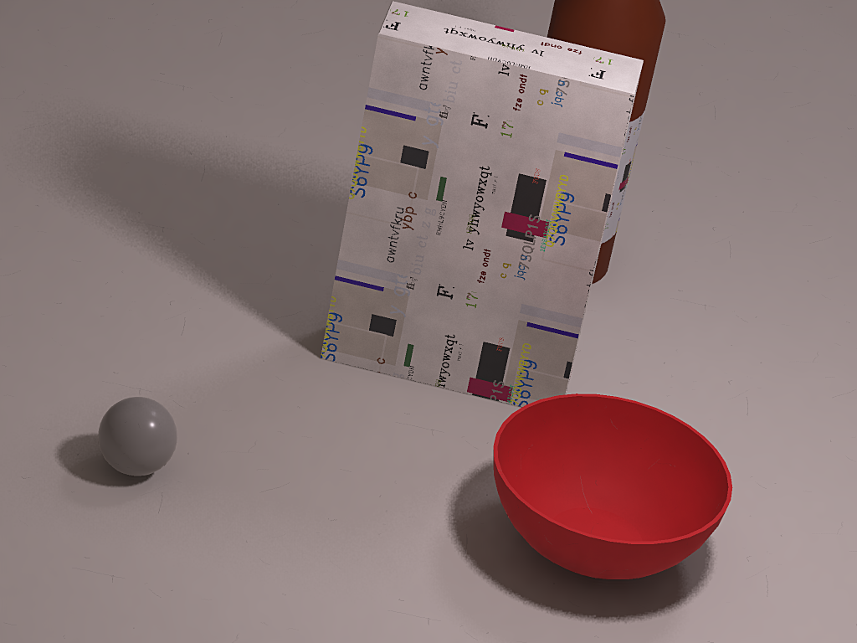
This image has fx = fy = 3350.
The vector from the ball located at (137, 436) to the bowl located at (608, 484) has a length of 1 foot.
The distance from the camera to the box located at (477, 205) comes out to 8 feet.
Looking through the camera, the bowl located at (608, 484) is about 8 feet away.
